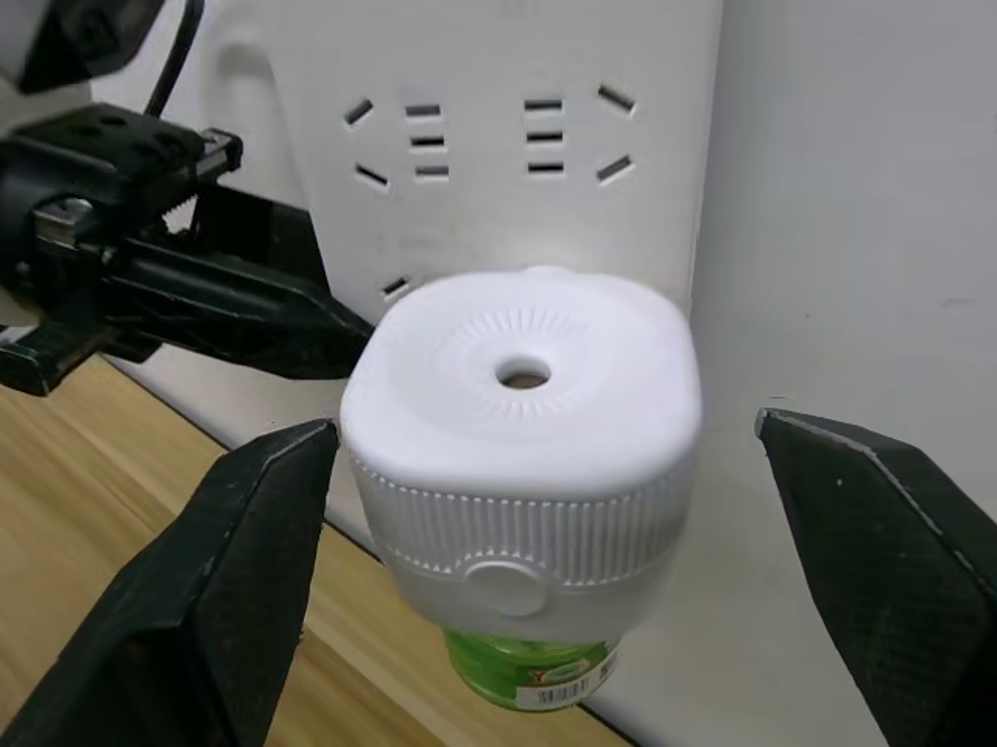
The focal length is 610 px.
Q1. How much jaw opening does the white ribbed cap require (mm)? Digits only.
A1. 53

Q2. Who's farther from the camera here, the white ribbed cap or the green liquid bottle?
A2. green liquid bottle

